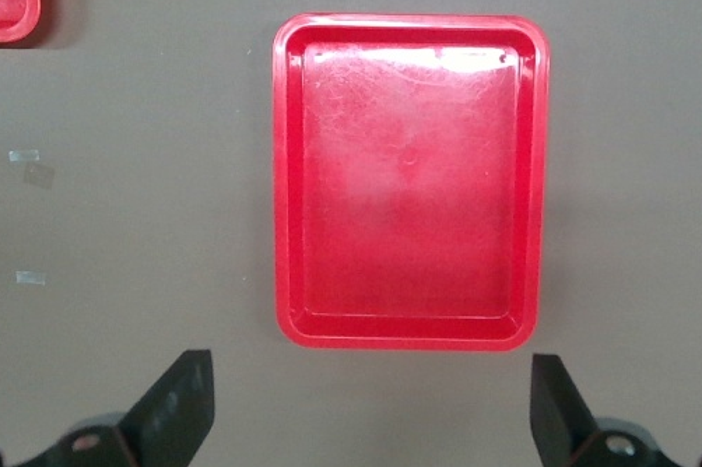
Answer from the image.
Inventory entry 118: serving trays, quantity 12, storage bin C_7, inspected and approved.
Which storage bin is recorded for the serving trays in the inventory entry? Storage bin C_7
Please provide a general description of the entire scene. A shiny red rectangular tray with rounded corners lies empty on a plain grey surface, and part of another red object is visible in the upper left corner. Small pieces of what looks like tape are stuck to the surface on the left. Two dark gripper fingers extend into view from the bottom of the image.
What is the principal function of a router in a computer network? A router forwards data packets between different computer networks.
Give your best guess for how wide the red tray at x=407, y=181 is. 264 millimeters.
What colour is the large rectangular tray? The large rectangular tray is red.
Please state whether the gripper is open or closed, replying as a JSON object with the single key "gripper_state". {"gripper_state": "open"}
